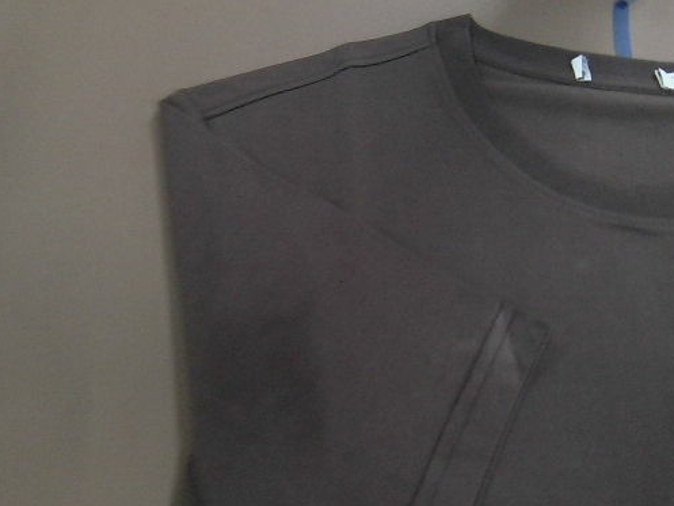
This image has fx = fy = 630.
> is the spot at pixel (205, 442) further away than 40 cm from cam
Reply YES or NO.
NO
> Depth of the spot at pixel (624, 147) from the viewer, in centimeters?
It's roughly 32.7 cm from the lens.
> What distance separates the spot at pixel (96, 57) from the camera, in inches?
Estimated at 11.7 in.
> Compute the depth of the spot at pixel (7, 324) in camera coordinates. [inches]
Roughly 9.7 in from the viewpoint.
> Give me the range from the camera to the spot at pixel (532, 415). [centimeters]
Looks like 26.4 cm.
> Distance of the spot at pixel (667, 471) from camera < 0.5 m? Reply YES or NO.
YES
